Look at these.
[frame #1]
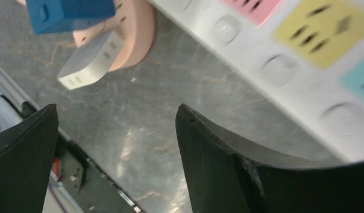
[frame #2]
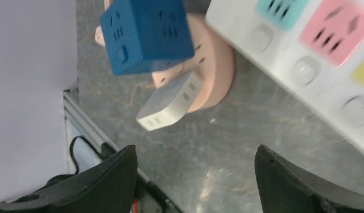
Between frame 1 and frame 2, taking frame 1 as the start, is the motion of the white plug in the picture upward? No.
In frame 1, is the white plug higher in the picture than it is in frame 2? Yes.
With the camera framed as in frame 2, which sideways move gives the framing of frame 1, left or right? Right.
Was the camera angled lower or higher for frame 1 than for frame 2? Lower.
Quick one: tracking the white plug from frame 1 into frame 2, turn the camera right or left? Right.
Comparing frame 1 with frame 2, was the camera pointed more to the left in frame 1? No.
